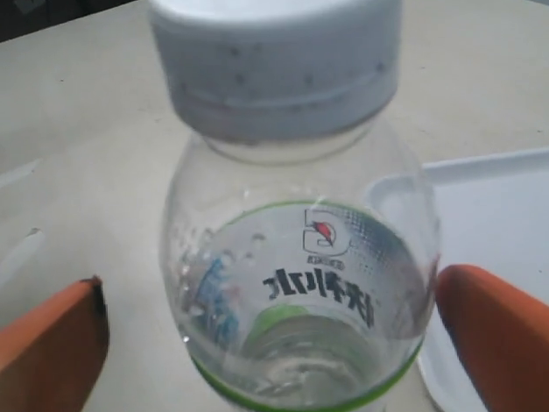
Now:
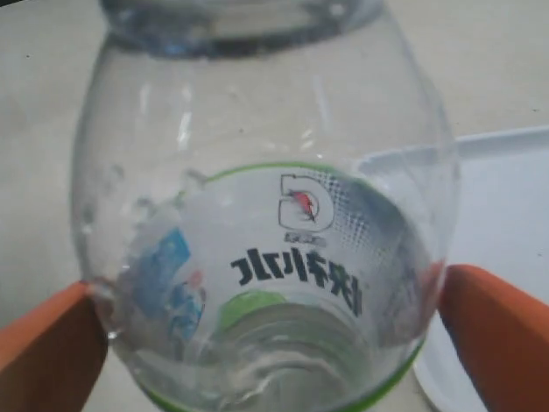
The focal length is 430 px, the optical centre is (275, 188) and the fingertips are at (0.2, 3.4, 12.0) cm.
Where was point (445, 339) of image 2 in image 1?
[446, 341]
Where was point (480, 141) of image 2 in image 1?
[485, 162]
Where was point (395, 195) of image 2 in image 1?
[397, 227]
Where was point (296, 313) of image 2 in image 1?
[316, 324]
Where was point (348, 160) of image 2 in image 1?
[359, 199]
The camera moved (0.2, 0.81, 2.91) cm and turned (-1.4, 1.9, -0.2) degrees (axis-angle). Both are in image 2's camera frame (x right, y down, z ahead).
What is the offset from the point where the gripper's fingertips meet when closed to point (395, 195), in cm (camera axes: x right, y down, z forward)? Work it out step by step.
Match in image 1: (397, 227)
Lens distortion: too large to triangulate
Depth ~ 30.1 cm
Right of the camera = (x - centre x) * depth / focal length = (395 - 275) * 30.1 / 430 = 8.4 cm
Down from the camera = (y - centre y) * depth / focal length = (195 - 188) * 30.1 / 430 = 0.5 cm
From the fingertips = (right, down, depth) - fingertips = (8.4, 0.5, 30.1) - (0.2, 3.4, 12.0) = (8.2, -2.9, 18.1) cm
Between the fingers? no
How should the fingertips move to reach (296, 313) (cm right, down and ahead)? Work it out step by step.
Match in image 1: (316, 324)
Lens distortion: small
Without the rotation = (316, 324) rotated by (1.4, -1.9, 0.2) degrees = (301, 312)
Shift in x = 301 - 296 = 5 px, too small to triangulate
Depth ~ 13.0 cm
Right of the camera = (x - centre x) * depth / focal length = (296 - 275) * 13.0 / 430 = 0.6 cm
Down from the camera = (y - centre y) * depth / focal length = (313 - 188) * 13.0 / 430 = 3.8 cm
From the fingertips = (right, down, depth) - fingertips = (0.6, 3.8, 13.0) - (0.2, 3.4, 12.0) = (0.4, 0.4, 1.0) cm
Between the fingers? maybe
